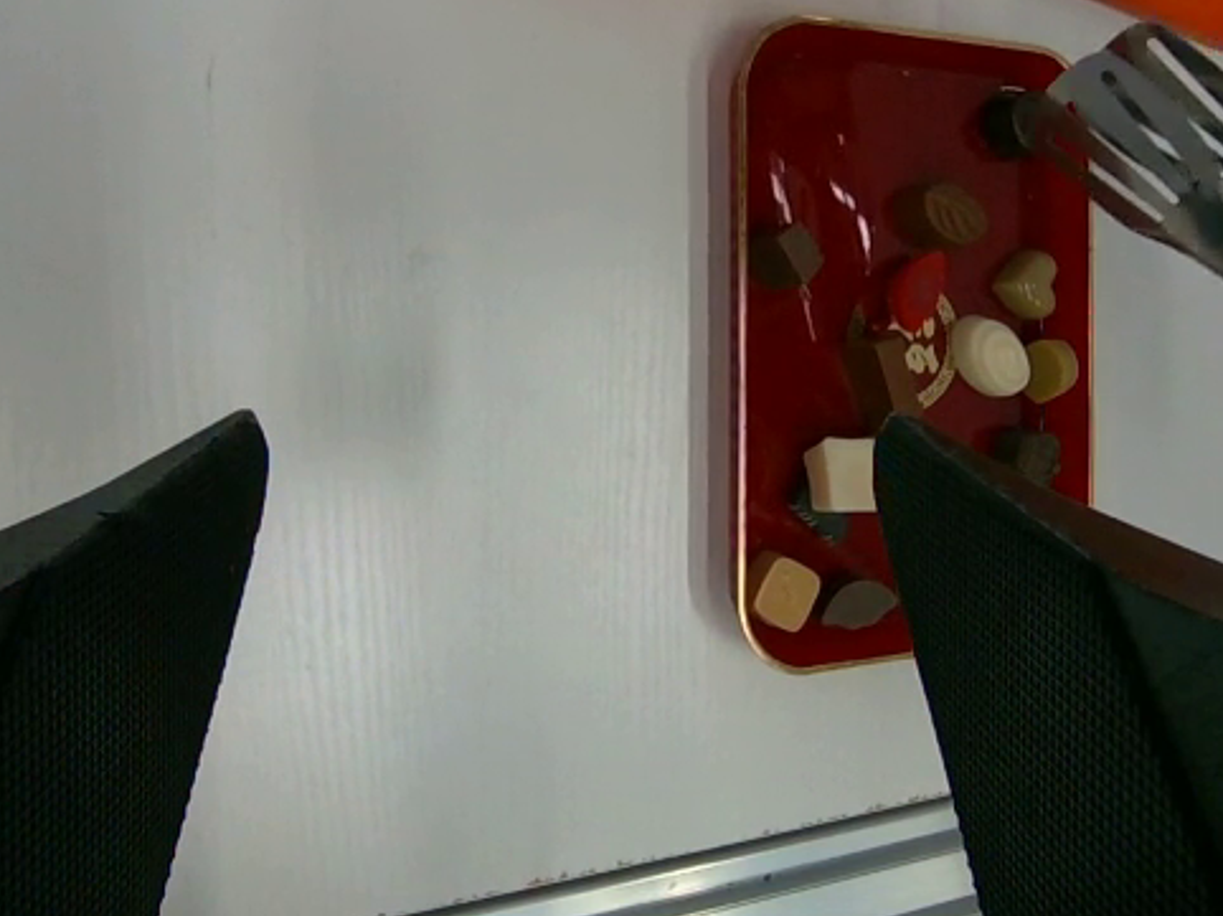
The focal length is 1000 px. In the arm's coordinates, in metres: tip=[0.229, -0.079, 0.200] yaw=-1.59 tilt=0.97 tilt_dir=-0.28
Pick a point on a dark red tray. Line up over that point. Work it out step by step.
Dark red tray: at (851, 112)
Where the gripper would land: (370, 402)
Gap right in the image ≈ 0.184 m
Gap up in the image ≈ 0.111 m
Image right, in the arm's axes = (cos(yaw), sin(yaw)) = (cos(-1.59), sin(-1.59)) = (-0.019, -1.000)
Image up, in the arm's axes = (-sin(yaw), cos(yaw)) = (1.000, -0.019)
Move = gap right * image right + gap up * image up = 0.184 * (-0.019, -1.000) + 0.111 * (1.000, -0.019) = (0.108, -0.186) m
Goal = tip + move = (0.229, -0.079) + (0.108, -0.186) = (0.337, -0.265) m
Distance to move = sqrt(0.108^2 + (-0.186)^2) = 0.215 m
Lined up to begin with (within 0.02 m)? 0.215 >= 0.02, so no
